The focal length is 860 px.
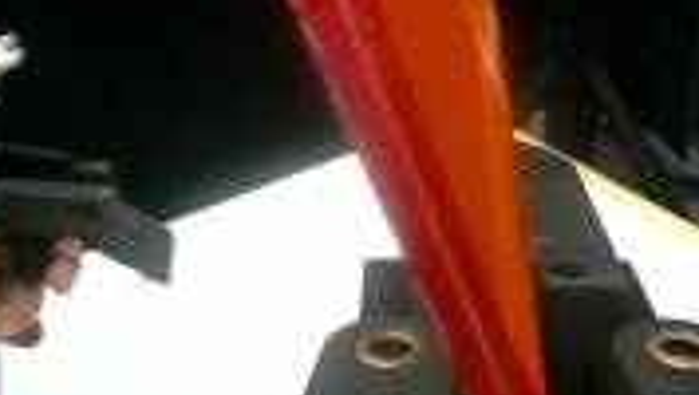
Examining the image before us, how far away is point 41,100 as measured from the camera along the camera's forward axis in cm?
127.9

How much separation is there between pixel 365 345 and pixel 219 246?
0.62 metres

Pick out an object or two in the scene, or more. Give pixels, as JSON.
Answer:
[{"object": "bag", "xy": [436, 96]}]

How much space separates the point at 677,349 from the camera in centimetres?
7.1

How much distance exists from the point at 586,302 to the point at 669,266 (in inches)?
22.22

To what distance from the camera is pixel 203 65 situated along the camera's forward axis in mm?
1393

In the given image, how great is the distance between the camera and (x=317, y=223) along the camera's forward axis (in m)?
0.70

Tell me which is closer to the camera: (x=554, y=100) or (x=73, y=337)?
(x=73, y=337)

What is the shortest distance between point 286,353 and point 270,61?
3.130ft

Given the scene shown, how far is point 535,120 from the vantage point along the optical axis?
1819 mm

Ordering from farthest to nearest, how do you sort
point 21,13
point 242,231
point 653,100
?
point 653,100 → point 21,13 → point 242,231

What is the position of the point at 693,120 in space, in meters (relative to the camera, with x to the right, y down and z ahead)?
(0.673, -0.151, 1.638)

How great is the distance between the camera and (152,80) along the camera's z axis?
1.36 m

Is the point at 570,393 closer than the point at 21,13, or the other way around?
the point at 570,393

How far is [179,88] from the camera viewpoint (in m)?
1.39

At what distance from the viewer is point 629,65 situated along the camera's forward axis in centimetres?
167.9

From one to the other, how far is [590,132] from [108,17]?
3.297 feet

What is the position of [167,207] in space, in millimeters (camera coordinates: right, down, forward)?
(-303, 16, 1466)
